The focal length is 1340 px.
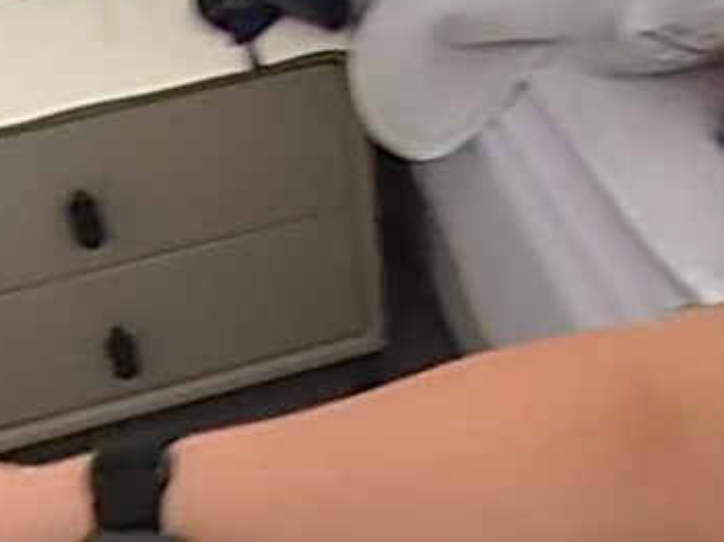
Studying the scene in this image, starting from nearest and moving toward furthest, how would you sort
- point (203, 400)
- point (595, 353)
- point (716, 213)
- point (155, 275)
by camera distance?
point (595, 353)
point (716, 213)
point (155, 275)
point (203, 400)

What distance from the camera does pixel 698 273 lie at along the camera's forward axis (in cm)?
77.3

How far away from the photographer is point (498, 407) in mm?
409

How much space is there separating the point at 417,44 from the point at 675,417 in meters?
0.58

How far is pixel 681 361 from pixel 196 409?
0.92m

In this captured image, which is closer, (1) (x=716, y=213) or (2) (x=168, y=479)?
(2) (x=168, y=479)

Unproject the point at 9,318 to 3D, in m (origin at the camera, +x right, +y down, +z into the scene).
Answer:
(-0.297, 0.040, 1.129)

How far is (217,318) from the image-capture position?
47.39 inches

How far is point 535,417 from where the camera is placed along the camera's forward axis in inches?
16.01

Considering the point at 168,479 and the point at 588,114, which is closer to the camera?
the point at 168,479

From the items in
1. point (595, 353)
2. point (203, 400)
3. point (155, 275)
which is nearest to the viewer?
point (595, 353)

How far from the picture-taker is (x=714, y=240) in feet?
2.62

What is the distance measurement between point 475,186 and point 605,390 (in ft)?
1.73

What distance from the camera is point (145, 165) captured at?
3.496ft

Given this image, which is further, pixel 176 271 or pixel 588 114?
pixel 176 271

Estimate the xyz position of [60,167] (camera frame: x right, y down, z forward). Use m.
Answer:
(-0.234, -0.080, 1.037)

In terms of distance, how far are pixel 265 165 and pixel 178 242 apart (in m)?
0.10

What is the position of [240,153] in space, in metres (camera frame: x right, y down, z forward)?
(-0.099, -0.096, 1.092)

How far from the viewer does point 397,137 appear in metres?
0.94

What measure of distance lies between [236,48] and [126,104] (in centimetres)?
9.9

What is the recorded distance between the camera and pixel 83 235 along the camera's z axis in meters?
1.09

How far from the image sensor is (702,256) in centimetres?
78.7

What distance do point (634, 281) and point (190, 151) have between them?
1.394 feet
